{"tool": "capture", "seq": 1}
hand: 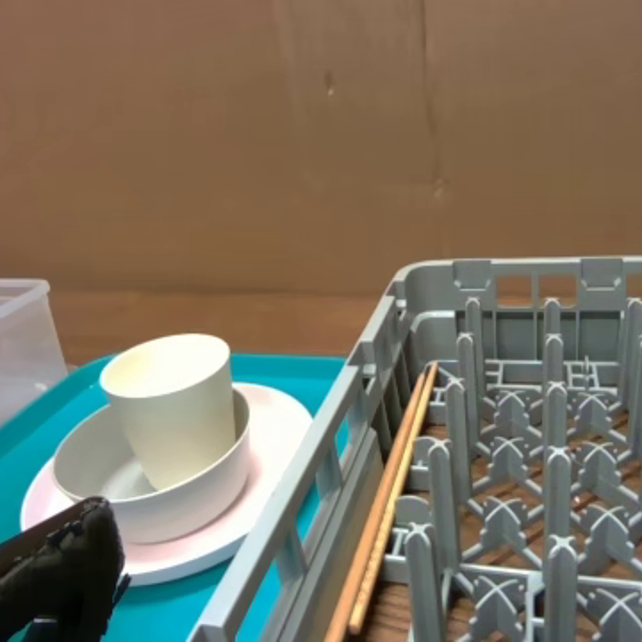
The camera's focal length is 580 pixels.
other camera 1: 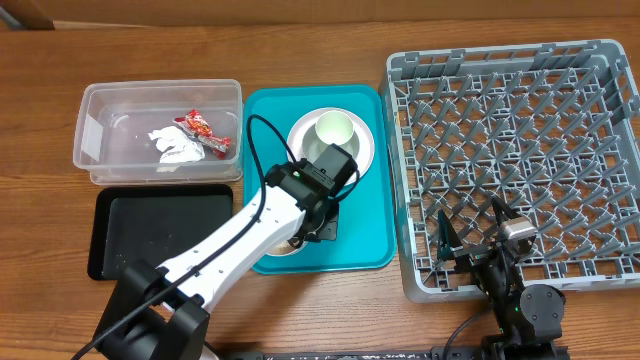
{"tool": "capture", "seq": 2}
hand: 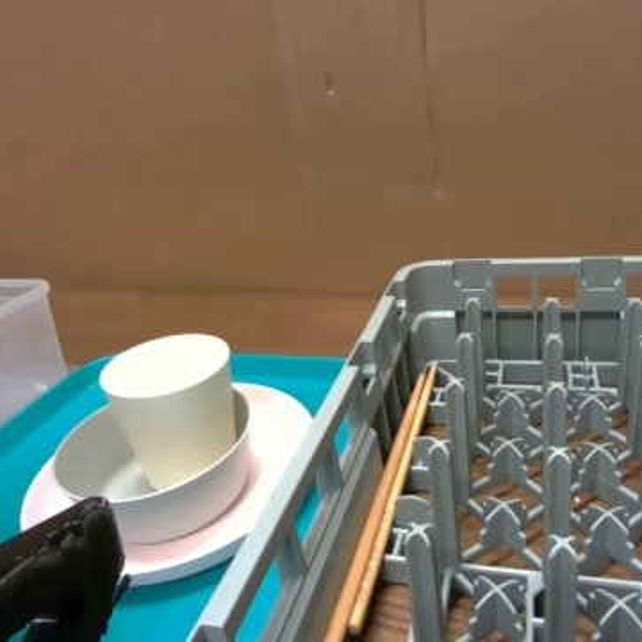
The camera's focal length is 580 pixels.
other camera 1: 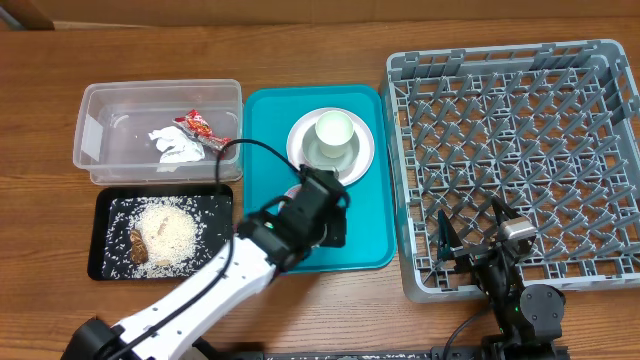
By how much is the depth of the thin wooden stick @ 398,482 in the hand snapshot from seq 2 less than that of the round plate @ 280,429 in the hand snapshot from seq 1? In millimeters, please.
58
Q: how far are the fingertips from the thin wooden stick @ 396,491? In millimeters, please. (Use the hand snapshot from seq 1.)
251
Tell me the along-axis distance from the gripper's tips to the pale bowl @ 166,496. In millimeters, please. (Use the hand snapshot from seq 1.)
173
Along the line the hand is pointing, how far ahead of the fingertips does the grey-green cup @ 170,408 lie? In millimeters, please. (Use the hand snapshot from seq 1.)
205
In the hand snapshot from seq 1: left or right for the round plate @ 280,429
left
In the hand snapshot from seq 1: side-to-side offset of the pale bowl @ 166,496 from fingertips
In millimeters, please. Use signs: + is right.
-124
